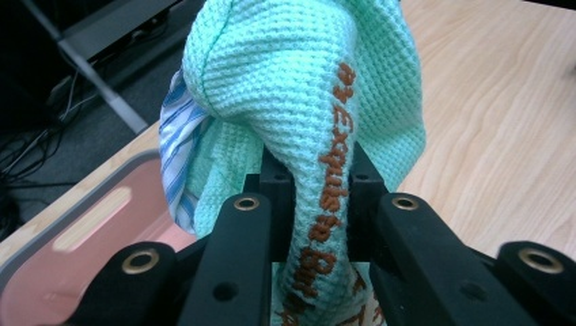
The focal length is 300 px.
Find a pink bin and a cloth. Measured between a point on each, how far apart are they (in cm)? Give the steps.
Pink bin: pixel (74, 245), depth ≈ 28.6 cm
Cloth: pixel (299, 102), depth ≈ 8.1 cm
Difference in the image plane ≈ 23.4 cm
Depth difference = 28.6 − 8.1 = 20.5 cm
Total distance = √(difference in the image plane² + depth difference²) = √(23.4² + 20.5²) = 31.1 cm
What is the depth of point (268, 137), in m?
0.088
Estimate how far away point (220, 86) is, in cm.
9.3
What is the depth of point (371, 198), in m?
0.082
